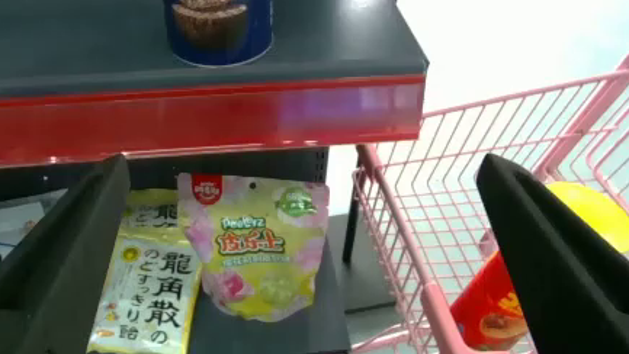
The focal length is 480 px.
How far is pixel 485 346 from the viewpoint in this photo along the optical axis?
1.506ft

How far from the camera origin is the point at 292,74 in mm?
280

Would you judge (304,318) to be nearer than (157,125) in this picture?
No

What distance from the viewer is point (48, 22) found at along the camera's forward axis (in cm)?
31.3

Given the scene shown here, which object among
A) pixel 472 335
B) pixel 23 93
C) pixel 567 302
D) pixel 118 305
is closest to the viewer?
pixel 567 302

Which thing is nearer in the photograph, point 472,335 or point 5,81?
point 5,81

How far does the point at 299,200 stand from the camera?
51.9cm

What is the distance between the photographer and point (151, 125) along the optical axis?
0.894ft

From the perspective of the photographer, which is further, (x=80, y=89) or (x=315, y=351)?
(x=315, y=351)

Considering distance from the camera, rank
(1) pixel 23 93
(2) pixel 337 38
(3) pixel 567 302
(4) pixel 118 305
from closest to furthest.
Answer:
1. (3) pixel 567 302
2. (1) pixel 23 93
3. (2) pixel 337 38
4. (4) pixel 118 305

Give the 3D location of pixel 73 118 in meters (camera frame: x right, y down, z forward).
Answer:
(-0.140, -0.034, 0.263)

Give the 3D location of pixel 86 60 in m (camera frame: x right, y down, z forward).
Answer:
(-0.139, -0.071, 0.276)

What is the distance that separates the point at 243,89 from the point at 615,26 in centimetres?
268.5

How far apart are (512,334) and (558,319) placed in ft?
1.26

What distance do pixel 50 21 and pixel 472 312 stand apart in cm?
42.8

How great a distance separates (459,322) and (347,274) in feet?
2.53

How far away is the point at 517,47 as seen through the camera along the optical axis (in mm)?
2248

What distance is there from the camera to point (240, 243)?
54.2 cm

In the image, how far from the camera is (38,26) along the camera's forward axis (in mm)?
307

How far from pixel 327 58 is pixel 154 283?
442 mm

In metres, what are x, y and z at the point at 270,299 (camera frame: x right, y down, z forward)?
(-0.056, 0.154, 0.589)

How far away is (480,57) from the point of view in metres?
2.17
